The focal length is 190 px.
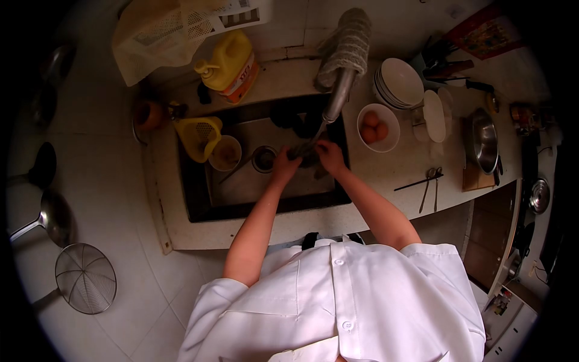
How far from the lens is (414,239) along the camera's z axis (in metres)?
0.269

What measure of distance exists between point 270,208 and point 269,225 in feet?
0.121

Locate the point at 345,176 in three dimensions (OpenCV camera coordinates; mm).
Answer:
(139, -25, 422)

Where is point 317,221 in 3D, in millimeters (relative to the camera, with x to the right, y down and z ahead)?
(94, 106, 555)

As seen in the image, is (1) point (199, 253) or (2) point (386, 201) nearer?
(2) point (386, 201)

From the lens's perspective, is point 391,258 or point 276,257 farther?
point 276,257

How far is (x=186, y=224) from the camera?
56.6 centimetres

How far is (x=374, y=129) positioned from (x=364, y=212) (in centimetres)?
25.7

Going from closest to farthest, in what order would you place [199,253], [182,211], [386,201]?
[386,201]
[182,211]
[199,253]

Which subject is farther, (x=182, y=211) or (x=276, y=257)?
(x=182, y=211)

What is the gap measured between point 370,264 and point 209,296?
9.29 inches

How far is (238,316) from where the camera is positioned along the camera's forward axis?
0.174 metres

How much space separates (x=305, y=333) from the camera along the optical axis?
14.9cm

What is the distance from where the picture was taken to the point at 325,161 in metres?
0.462

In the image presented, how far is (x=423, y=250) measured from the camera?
0.767ft

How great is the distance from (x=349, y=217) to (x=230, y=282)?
41.5cm

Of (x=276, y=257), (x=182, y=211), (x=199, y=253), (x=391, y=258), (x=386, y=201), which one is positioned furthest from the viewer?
(x=199, y=253)

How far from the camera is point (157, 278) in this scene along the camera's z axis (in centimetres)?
46.6

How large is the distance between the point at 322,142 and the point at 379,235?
11.28 inches

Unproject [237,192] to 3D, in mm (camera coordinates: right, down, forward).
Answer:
(-211, 25, 773)

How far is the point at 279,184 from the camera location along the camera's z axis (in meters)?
0.450

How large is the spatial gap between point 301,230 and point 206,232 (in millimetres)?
315

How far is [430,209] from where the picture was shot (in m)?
0.548
